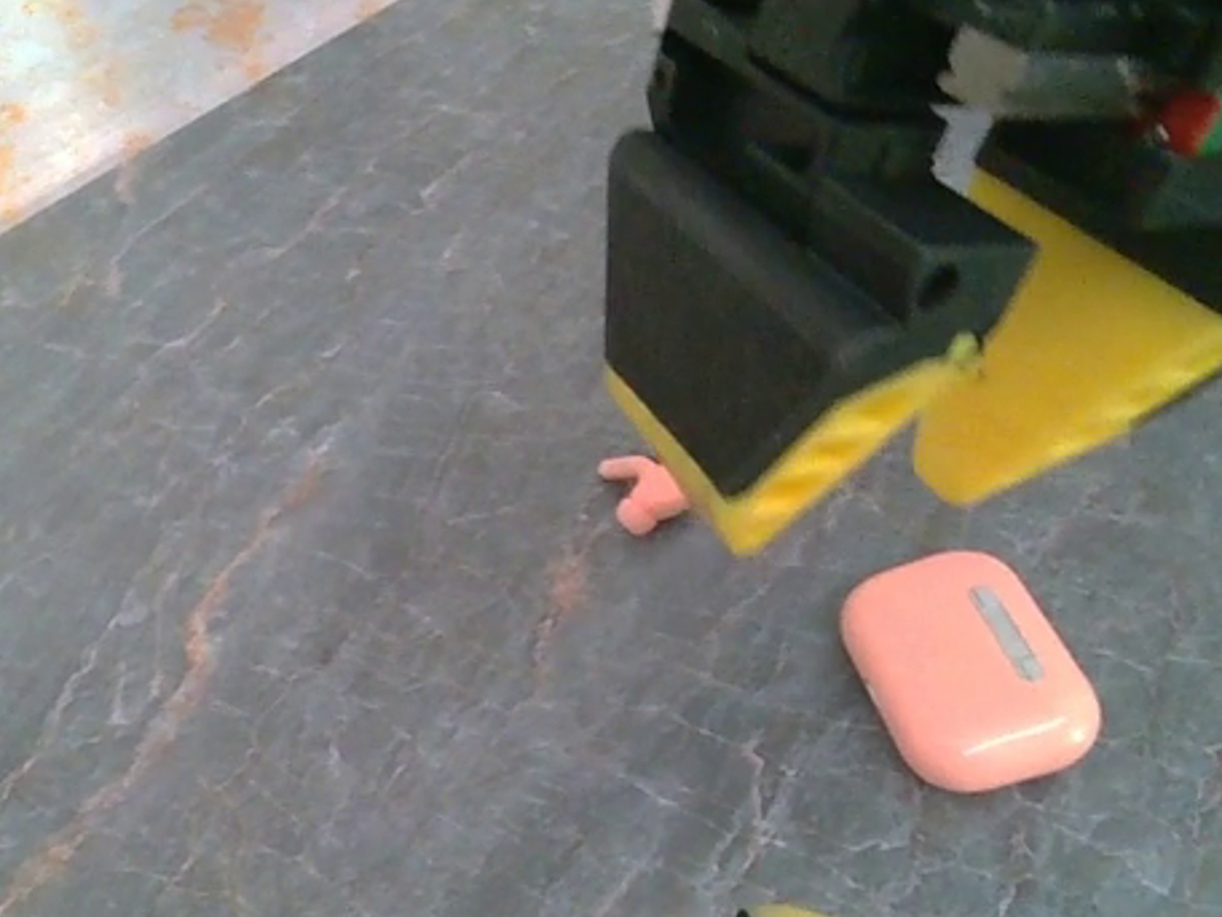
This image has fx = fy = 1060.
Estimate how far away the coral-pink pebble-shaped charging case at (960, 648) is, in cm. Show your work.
True size ~ 5.8 cm
Endpoints: (917, 561), (1026, 779)
Size in pixels = sqrt((1026 - 917)**2 + (779 - 561)**2) = 244 px
Distance = focal length * true size / size in pixels = 1060 * 5.8 / 244 = 25.2 cm
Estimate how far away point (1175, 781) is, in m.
0.24
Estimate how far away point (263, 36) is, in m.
0.53
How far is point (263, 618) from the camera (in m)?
0.32
